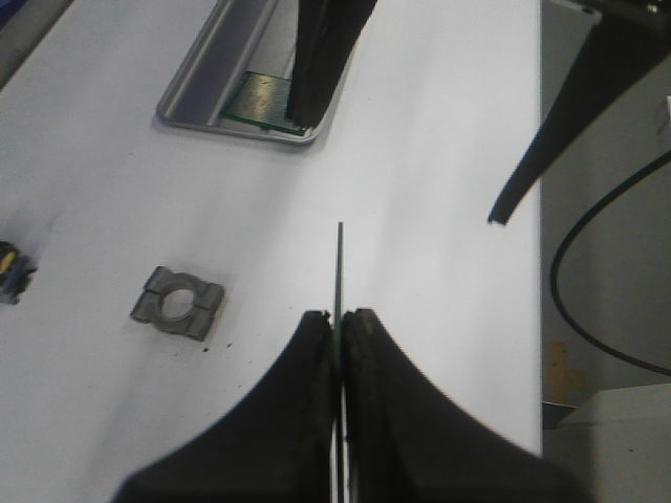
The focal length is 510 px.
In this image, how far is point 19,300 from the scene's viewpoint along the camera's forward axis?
35.8 cm

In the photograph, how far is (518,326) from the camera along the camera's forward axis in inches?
13.48

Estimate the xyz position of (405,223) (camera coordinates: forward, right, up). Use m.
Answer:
(0.390, 0.052, 0.003)

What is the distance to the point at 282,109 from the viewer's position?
45.4 cm

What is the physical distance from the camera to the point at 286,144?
1.428ft

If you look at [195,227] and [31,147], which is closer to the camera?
[195,227]

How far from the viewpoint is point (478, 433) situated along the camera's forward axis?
6.7 cm

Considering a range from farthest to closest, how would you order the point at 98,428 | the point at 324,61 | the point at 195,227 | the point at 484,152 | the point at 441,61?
the point at 441,61, the point at 484,152, the point at 195,227, the point at 98,428, the point at 324,61

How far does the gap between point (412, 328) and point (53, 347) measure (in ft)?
0.78

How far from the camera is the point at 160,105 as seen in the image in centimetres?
45.0

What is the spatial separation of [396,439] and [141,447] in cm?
28.8

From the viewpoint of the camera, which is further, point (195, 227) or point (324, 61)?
point (195, 227)

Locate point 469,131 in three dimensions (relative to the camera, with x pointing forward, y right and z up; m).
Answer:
(0.441, 0.114, 0.083)

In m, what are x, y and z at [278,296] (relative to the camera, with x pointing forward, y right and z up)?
(0.358, -0.040, -0.047)

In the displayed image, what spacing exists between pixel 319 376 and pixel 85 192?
378 mm

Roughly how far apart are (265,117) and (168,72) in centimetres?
11.5

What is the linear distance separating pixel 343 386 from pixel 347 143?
1.121 feet

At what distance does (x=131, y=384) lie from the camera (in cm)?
32.6

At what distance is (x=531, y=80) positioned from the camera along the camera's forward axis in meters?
0.47

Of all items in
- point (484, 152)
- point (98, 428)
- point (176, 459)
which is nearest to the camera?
point (176, 459)

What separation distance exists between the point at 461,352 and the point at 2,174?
1.258 ft

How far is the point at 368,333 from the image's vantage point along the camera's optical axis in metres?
0.11

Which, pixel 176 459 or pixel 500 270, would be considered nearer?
pixel 176 459
